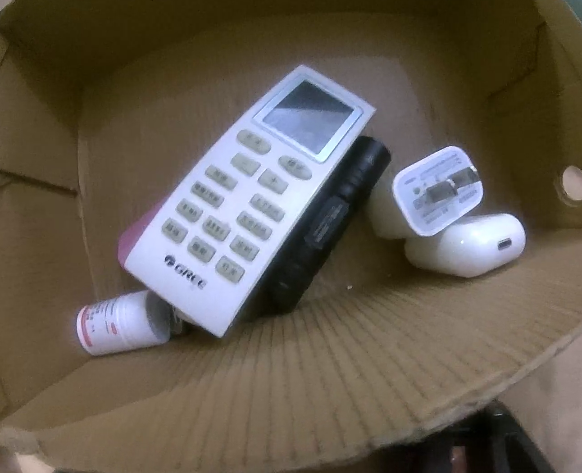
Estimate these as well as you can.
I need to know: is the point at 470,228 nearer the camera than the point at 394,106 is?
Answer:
yes
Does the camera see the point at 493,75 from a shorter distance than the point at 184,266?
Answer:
no
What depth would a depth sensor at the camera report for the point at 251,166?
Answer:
98 mm
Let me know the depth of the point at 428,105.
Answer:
137 mm
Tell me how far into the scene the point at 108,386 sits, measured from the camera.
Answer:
70 mm
